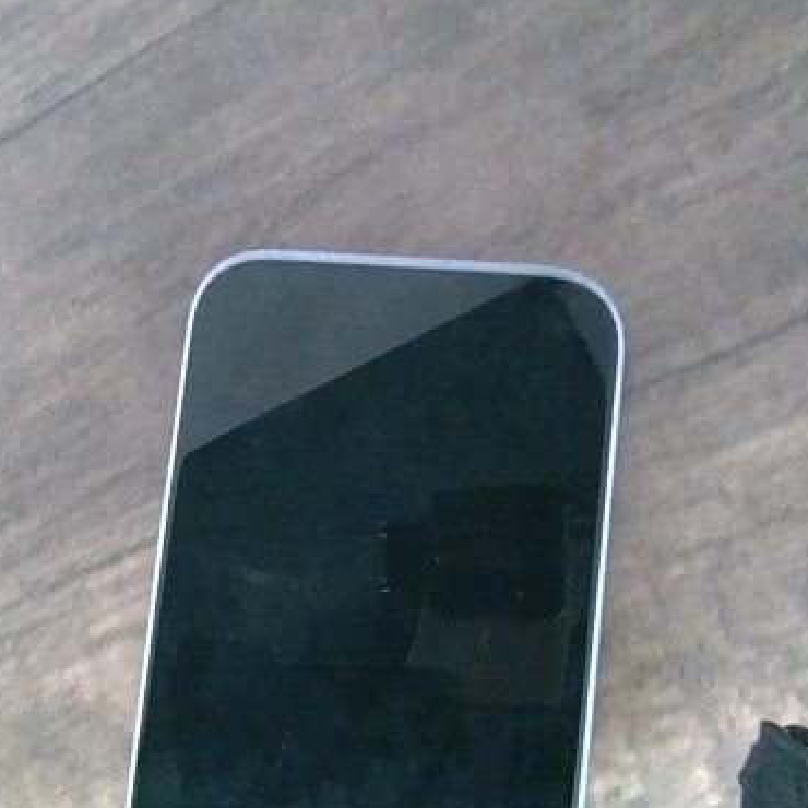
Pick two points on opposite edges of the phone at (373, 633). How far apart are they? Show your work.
Real span ≈ 7.4 cm
Edge pixels: (151, 613), (594, 654)
Apparent span = √((594 − 151)² + (654 − 613)²) = 445 px
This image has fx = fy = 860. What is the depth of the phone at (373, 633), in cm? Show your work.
Distance = focal length × real span ÷ apparent span = 860 × 7.4 ÷ 445 = 14.3 cm
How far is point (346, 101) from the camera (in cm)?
15.2
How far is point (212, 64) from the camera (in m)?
0.16
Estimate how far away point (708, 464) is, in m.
0.14
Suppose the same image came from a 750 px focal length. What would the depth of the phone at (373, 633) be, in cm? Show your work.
Distance = focal length × real span ÷ apparent span = 750 × 7.4 ÷ 445 = 12.5 cm
